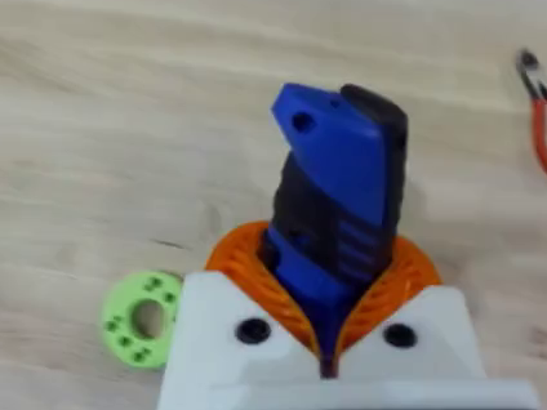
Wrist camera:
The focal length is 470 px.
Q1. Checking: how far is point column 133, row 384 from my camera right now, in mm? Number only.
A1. 466

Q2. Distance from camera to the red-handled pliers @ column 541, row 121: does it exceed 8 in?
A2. yes

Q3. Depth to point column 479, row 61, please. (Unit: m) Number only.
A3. 0.467

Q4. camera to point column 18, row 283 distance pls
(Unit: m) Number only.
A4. 0.496

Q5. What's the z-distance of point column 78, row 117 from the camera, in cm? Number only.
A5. 51.3

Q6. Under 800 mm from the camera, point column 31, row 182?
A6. yes

